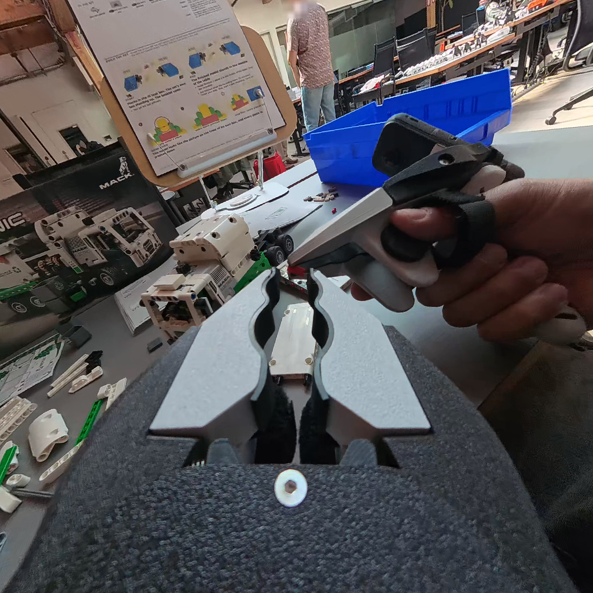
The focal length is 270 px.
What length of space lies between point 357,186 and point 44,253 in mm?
544

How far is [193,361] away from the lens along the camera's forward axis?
81 mm

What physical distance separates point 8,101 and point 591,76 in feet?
28.099

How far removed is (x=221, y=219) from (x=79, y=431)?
0.247 metres

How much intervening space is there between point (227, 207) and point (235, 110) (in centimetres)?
20.8

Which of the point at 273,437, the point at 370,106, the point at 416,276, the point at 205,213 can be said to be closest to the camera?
the point at 416,276

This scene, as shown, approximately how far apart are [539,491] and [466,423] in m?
0.278

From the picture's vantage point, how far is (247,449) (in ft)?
0.543

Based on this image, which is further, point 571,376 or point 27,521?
point 571,376

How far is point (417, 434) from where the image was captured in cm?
6.3

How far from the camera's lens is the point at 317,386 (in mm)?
73

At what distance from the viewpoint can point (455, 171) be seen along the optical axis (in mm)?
149

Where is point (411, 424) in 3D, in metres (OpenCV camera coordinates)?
(0.028, 0.031, 0.064)

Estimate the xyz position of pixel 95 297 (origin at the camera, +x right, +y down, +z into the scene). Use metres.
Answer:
(-0.359, 0.002, 0.476)

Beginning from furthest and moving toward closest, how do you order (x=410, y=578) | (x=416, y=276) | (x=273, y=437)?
(x=273, y=437), (x=416, y=276), (x=410, y=578)

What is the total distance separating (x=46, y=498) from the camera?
0.202 metres

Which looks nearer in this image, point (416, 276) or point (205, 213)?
point (416, 276)

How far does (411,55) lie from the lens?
3.383 metres

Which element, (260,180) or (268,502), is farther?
(260,180)

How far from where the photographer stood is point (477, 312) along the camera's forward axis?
0.512 ft

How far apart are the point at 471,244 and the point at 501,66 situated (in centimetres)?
518.7

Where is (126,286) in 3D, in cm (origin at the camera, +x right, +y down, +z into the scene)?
(-31.1, -1.8, 49.1)

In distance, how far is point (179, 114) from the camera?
1.752 feet
